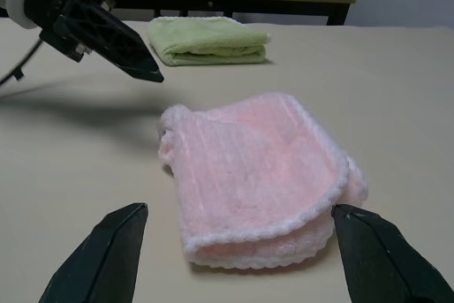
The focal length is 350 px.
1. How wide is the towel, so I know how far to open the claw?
About 5.2 in.
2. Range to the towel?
Approximately 9.7 in.
